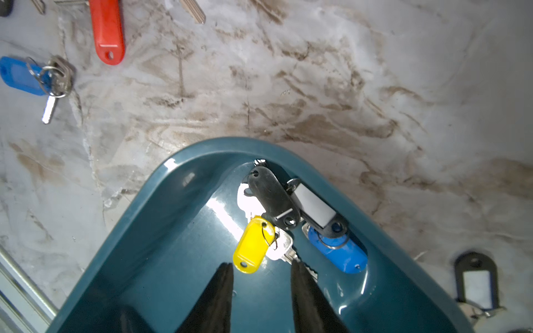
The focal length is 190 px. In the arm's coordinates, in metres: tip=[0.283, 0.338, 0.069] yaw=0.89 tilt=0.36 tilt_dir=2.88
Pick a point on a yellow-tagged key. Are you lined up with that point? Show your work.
Yellow-tagged key: pixel (258, 236)
Going straight down, the gripper lands at: (272, 233)
Error right in the picture ≈ -0.010 m
Error up in the picture ≈ -0.003 m
Picture right, in the arm's axes = (cos(yaw), sin(yaw)) = (cos(0.89), sin(0.89)) = (0.629, 0.777)
Picture up, in the arm's axes = (-sin(yaw), cos(yaw)) = (-0.777, 0.629)
Move = error right · picture right + error up · picture up = -0.010 · (0.629, 0.777) + (-0.003) · (-0.777, 0.629) = (-0.004, -0.010) m
Target = tip + move = (0.283, 0.338) + (-0.004, -0.010) = (0.279, 0.328) m
Distance to move = √((-0.004)² + (-0.010)²) = 0.011 m
Lined up (within 0.02 m)? 0.011 < 0.02, so yes
